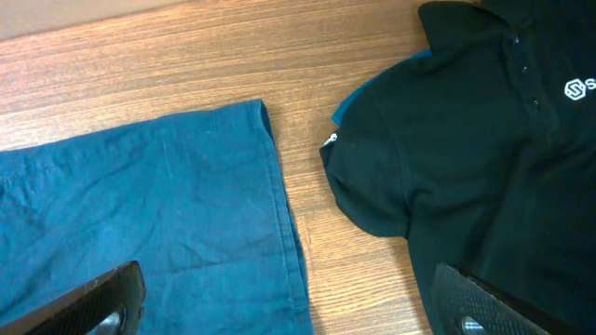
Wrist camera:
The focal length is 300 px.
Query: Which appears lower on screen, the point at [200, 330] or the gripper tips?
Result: the point at [200, 330]
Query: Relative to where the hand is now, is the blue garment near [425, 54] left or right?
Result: right
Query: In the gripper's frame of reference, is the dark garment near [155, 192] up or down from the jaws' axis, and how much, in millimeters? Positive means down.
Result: 84
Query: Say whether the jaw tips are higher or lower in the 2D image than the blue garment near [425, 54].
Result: lower
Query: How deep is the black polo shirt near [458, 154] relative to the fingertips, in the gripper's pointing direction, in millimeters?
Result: 212
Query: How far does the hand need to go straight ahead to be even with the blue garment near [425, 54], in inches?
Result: 11.4
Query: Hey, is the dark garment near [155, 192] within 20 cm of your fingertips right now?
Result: no
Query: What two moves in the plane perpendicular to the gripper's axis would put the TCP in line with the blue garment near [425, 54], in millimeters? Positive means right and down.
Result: [145, -46]
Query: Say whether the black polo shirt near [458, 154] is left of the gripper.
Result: no
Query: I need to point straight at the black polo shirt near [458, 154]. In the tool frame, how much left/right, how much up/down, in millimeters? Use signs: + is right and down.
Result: [164, 44]
